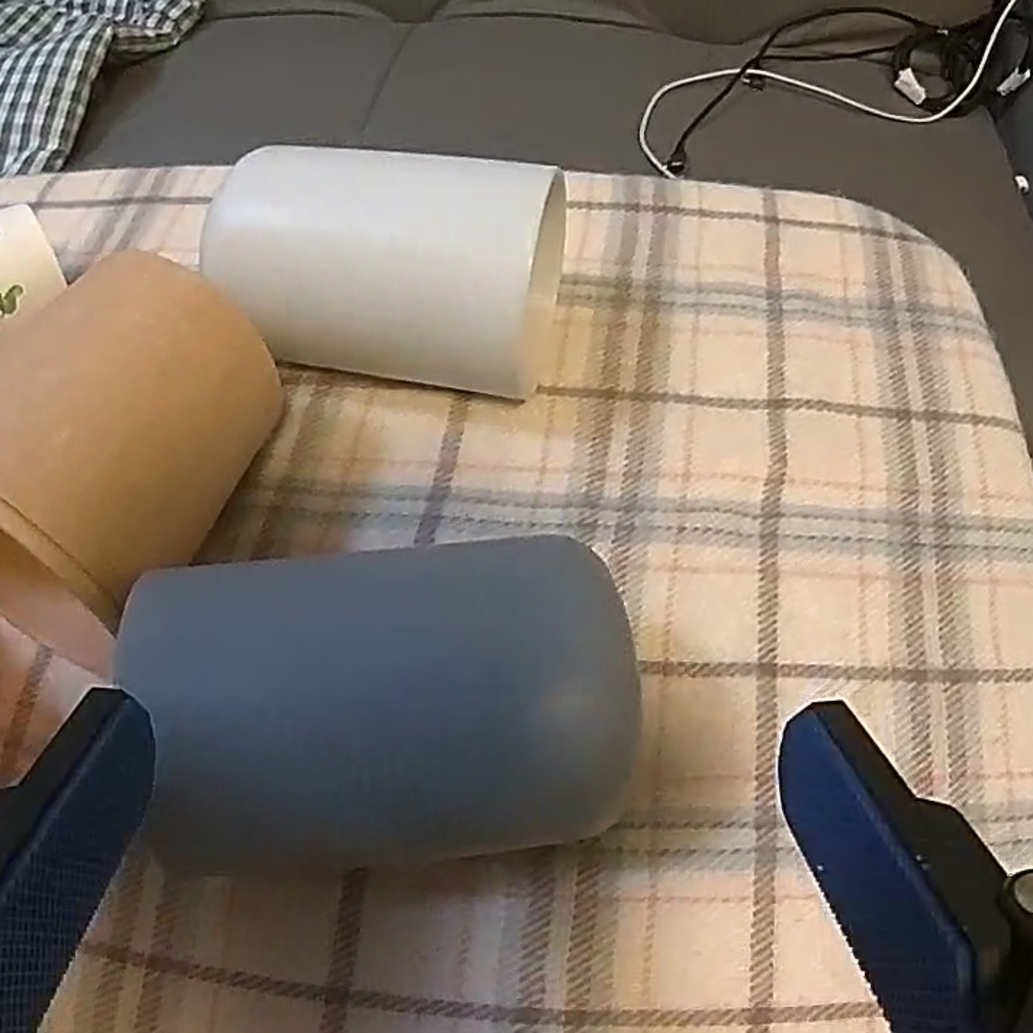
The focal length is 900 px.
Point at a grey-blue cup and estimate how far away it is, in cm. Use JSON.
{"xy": [409, 705], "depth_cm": 16.2}
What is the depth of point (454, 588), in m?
0.17
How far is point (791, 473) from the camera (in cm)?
26.2
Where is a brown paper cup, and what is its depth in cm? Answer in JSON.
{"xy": [87, 457], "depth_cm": 18.9}
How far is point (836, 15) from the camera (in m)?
0.73
